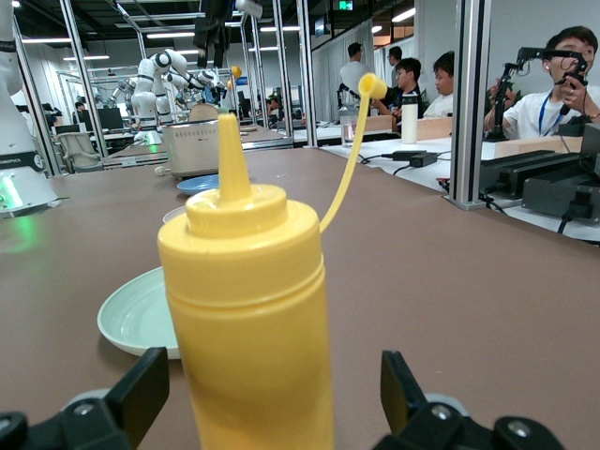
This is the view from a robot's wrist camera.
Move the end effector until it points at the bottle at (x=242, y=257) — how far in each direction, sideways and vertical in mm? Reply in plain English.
Needs 8 millimeters to the left and 56 millimeters up to point at the bottle at (x=242, y=257).
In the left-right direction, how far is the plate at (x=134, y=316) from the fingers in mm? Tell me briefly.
Something like 164 millimeters to the left.
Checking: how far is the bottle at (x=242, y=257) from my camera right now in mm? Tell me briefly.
Looks like 114 millimeters.
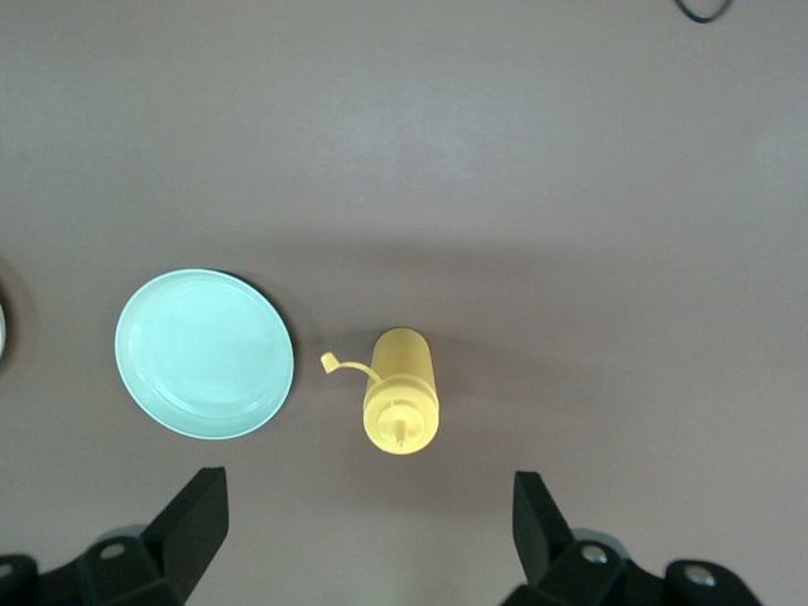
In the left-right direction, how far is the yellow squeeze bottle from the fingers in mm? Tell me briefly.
Something like 9 millimeters to the right.
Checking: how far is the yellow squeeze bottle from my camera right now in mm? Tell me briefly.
Looks like 385 millimeters.
